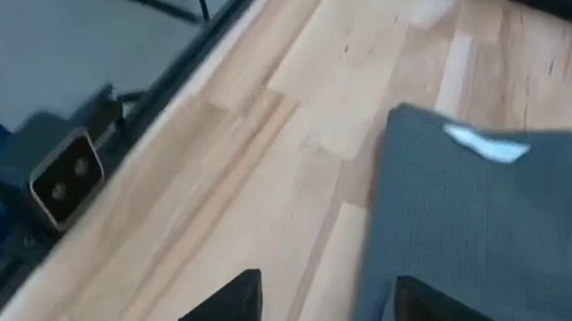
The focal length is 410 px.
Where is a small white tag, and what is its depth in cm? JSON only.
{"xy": [483, 141], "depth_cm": 29.4}
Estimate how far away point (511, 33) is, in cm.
41.3
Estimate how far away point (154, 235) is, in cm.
24.2
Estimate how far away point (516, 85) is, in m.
0.37
